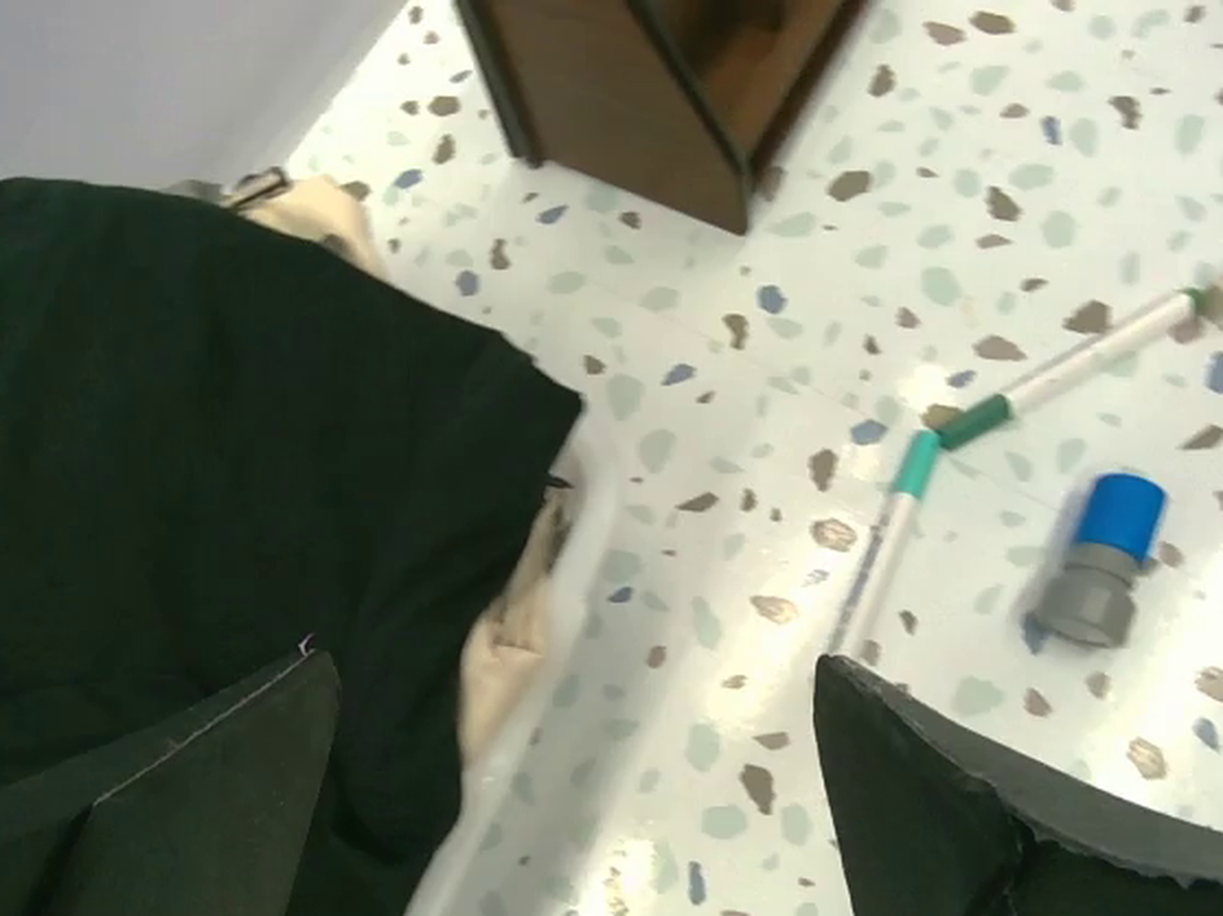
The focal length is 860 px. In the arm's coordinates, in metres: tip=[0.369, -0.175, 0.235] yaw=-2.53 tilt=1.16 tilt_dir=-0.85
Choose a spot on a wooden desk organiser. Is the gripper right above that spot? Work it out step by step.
Wooden desk organiser: pixel (671, 99)
Where the gripper would land: (724, 746)
Error right in the image ≈ -0.002 m
Error up in the image ≈ 0.255 m
Image right, in the arm's axes = (cos(yaw), sin(yaw)) = (cos(-2.53), sin(-2.53)) = (-0.819, -0.574)
Image up, in the arm's axes = (-sin(yaw), cos(yaw)) = (0.574, -0.819)
Move = error right × image right + error up × image up = -0.002 × (-0.819, -0.574) + 0.255 × (0.574, -0.819) = (0.148, -0.208) m
New position = tip + move = (0.369, -0.175) + (0.148, -0.208) = (0.517, -0.383) m
Length of the move = √(0.148² + (-0.208)²) = 0.255 m
Lined up (within 0.02 m)? 0.255 ≥ 0.02, so no
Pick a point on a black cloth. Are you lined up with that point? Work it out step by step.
Black cloth: pixel (198, 450)
Where the gripper would land: (724, 746)
Error right in the image ≈ -0.149 m
Error up in the image ≈ 0.087 m
Image right, in the arm's axes = (cos(yaw), sin(yaw)) = (cos(-2.53), sin(-2.53)) = (-0.819, -0.574)
Image up, in the arm's axes = (-sin(yaw), cos(yaw)) = (0.574, -0.819)
Move = error right × image right + error up × image up = -0.149 × (-0.819, -0.574) + 0.087 × (0.574, -0.819) = (0.172, 0.014) m
New position = tip + move = (0.369, -0.175) + (0.172, 0.014) = (0.541, -0.161) m
Length of the move = √(0.172² + 0.014²) = 0.173 m
Lined up (within 0.02 m)? 0.173 ≥ 0.02, so no
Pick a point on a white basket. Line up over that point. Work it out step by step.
White basket: pixel (588, 465)
Where the gripper would land: (724, 746)
Error right in the image ≈ -0.030 m
Error up in the image ≈ 0.087 m
Image right, in the arm's axes = (cos(yaw), sin(yaw)) = (cos(-2.53), sin(-2.53)) = (-0.819, -0.574)
Image up, in the arm's axes = (-sin(yaw), cos(yaw)) = (0.574, -0.819)
Move = error right × image right + error up × image up = -0.030 × (-0.819, -0.574) + 0.087 × (0.574, -0.819) = (0.075, -0.054) m
New position = tip + move = (0.369, -0.175) + (0.075, -0.054) = (0.444, -0.229) m
Length of the move = √(0.075² + (-0.054)²) = 0.092 m
Lined up to begin with (within 0.02 m)? 0.092 ≥ 0.02, so no
